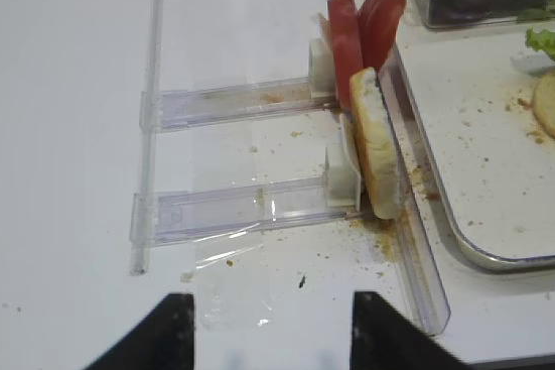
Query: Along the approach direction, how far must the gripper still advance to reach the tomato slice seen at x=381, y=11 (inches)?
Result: ~9.5 inches
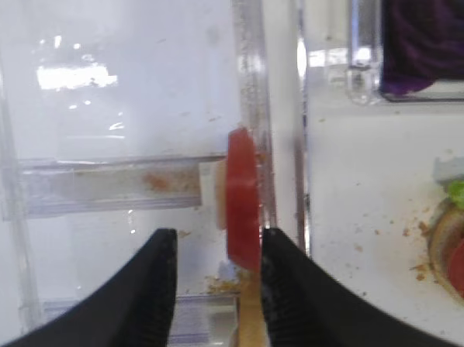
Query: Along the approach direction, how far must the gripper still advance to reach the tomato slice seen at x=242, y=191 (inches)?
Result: ~2.6 inches
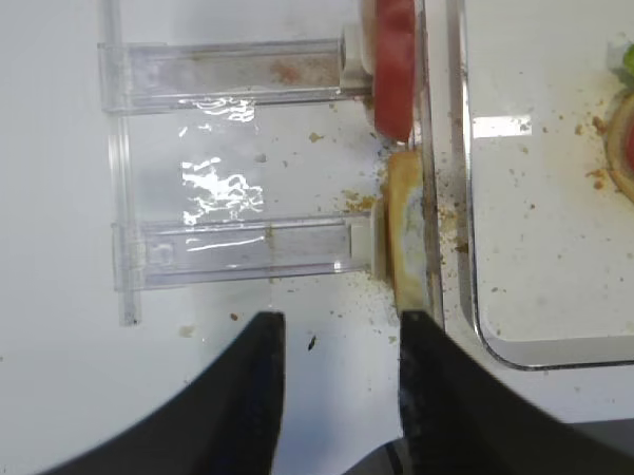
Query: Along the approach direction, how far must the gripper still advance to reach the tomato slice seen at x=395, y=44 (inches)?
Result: ~5.8 inches
